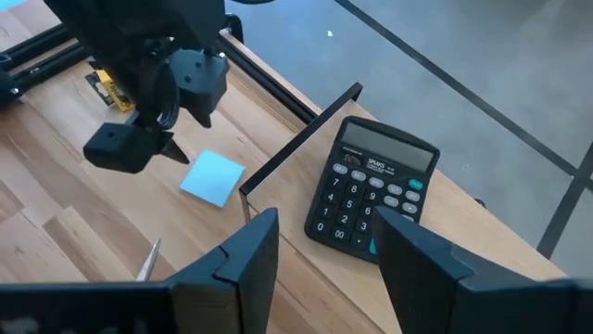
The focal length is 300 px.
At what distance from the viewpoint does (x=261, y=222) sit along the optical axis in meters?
0.09

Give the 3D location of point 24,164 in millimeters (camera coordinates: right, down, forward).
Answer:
(-432, -5, 462)

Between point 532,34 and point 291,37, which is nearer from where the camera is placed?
point 291,37

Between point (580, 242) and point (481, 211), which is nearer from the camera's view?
point (481, 211)

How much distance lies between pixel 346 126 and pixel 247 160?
22.3cm

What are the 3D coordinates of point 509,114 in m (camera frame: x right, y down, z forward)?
(1.331, -0.344, 1.915)

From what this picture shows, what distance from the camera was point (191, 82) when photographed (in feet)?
0.92

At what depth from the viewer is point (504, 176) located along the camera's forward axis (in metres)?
1.72

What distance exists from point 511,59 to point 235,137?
2.38 meters

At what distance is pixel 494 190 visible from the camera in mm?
1673

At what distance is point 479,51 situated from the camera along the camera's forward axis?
2.11 meters

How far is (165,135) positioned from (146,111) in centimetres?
2.9

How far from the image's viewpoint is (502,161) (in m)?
1.76

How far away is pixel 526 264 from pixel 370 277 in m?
0.20

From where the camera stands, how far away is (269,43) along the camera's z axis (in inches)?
73.84

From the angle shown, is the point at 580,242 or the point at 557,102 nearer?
the point at 580,242

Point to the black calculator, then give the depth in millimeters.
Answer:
[372,186], 338 millimeters

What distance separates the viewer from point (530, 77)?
6.825ft
